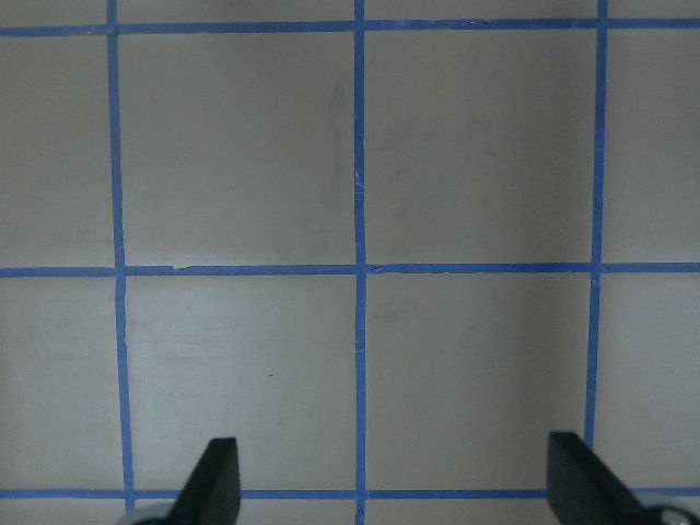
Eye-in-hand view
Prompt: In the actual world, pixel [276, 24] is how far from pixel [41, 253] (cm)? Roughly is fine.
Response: 33 cm.

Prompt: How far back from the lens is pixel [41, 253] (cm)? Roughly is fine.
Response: 52 cm.

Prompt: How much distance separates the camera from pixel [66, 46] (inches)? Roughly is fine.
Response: 20 in.

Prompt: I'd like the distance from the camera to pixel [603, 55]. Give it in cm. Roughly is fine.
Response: 50 cm.

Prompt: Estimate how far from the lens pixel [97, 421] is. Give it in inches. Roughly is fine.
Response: 21 in.

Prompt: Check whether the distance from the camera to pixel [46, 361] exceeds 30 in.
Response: Nope.

